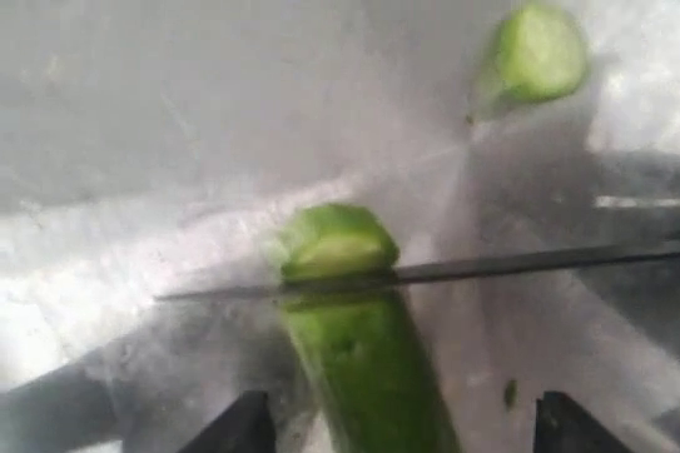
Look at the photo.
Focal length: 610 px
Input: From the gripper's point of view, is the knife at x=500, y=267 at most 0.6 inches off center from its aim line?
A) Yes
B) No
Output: B) No
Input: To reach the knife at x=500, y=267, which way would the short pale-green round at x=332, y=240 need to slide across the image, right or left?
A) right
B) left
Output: A) right
